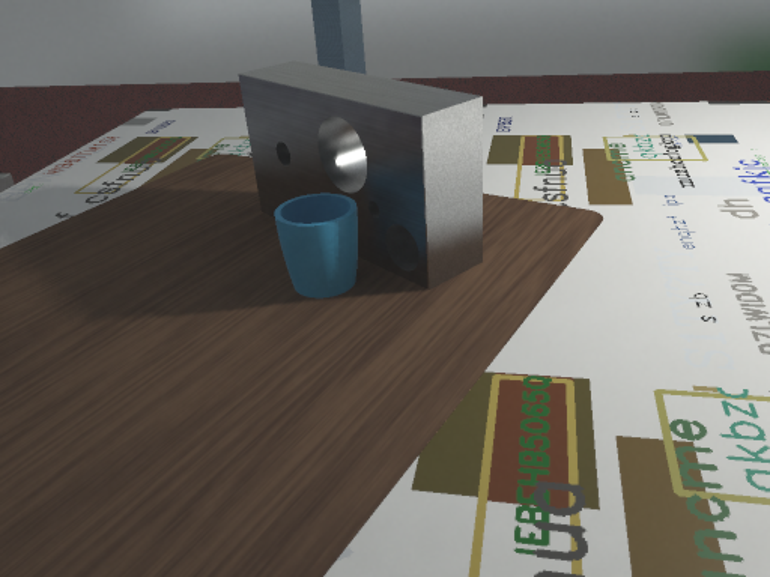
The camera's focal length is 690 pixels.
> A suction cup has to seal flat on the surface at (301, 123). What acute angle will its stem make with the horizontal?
0 degrees.
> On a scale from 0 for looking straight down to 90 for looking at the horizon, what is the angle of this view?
61 degrees.
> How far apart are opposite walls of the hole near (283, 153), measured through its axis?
1.7cm.
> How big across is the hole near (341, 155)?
4.7cm.
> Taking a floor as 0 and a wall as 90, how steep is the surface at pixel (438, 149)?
90 degrees.
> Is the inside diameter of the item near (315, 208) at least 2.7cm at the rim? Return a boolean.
True
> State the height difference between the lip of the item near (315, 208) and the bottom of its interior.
4.6cm.
